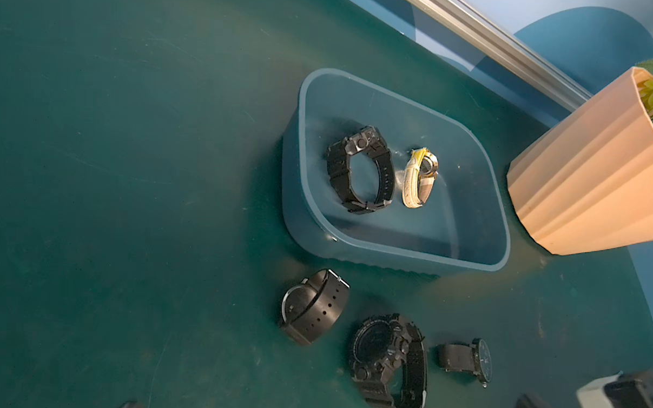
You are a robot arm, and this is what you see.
What's the distance from my viewpoint to the blue-grey storage box near 299,207 (centimeters)? Number only. If something is missing from the image, reply "skip".
27.4

For this image, determine the depth of the surface at 91,356. (in centimeters) Number only.
22.1

